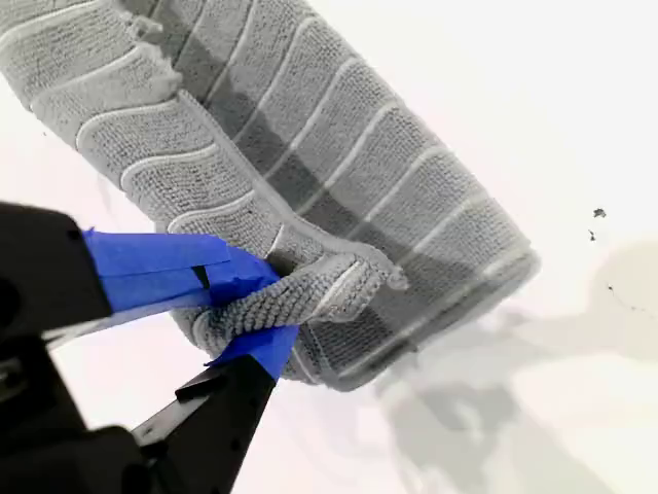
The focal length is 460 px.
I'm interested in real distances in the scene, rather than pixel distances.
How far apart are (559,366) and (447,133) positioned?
97 mm

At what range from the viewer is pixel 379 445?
0.682 feet

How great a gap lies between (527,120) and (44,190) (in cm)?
29.1

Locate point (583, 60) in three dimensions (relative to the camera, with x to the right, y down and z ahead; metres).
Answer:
(0.083, -0.062, 0.155)

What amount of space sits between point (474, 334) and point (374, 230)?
59 millimetres

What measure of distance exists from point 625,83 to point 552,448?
0.132m

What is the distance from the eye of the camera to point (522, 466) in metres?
0.183

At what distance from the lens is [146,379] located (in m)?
0.279

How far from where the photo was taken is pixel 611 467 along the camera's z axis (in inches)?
6.68

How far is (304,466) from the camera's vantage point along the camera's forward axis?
22.7cm

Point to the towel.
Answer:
(339, 154)

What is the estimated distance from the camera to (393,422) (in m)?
0.203

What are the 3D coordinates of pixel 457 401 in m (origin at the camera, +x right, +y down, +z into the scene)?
(0.051, 0.063, 0.191)

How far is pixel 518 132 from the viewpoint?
0.168m

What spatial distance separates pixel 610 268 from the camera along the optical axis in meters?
0.165
